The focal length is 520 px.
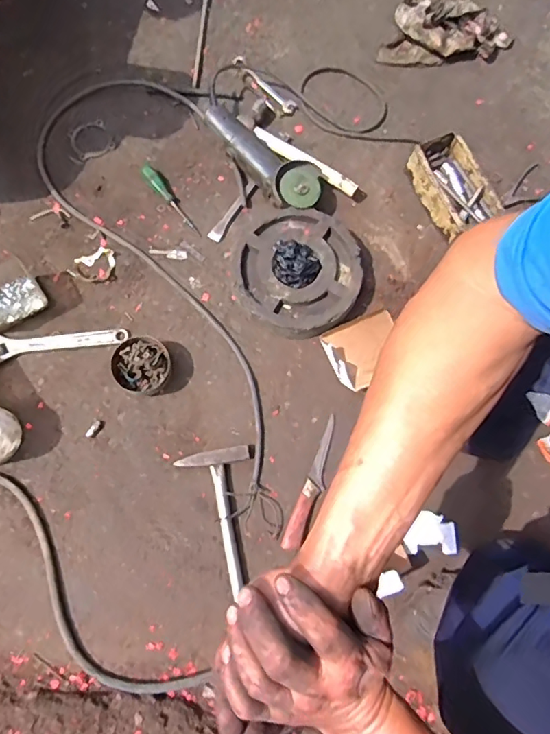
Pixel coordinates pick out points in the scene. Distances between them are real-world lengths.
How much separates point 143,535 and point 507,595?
57.5 centimetres

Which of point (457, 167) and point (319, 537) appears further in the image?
point (457, 167)

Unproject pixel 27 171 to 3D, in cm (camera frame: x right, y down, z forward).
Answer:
(-51.2, -40.4, 107.6)

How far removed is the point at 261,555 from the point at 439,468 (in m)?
0.581

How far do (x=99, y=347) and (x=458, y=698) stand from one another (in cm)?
78.1

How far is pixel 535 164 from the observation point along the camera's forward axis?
44.58 inches

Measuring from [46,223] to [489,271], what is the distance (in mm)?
945

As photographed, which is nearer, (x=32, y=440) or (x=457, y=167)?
(x=32, y=440)

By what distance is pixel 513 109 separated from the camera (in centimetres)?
115.6

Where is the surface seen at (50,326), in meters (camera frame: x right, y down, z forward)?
(-0.426, -0.077, 0.988)

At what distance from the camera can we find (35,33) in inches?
46.98

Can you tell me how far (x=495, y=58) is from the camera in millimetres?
1201

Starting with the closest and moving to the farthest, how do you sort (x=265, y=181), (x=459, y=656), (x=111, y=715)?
(x=459, y=656) < (x=111, y=715) < (x=265, y=181)

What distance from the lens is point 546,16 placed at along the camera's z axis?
1.231 metres

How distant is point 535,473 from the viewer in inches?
36.98

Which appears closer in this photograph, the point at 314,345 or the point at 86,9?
the point at 314,345

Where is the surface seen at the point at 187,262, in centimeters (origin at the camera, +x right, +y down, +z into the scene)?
(-17.4, -20.9, 104.0)

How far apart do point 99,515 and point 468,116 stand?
1120 mm

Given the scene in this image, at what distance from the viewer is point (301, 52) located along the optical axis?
117.9cm

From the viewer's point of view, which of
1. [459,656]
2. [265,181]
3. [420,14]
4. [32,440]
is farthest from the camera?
[420,14]

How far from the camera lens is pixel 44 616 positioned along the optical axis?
85.5 centimetres

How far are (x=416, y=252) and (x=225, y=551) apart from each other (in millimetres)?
682

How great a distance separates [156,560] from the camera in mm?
880
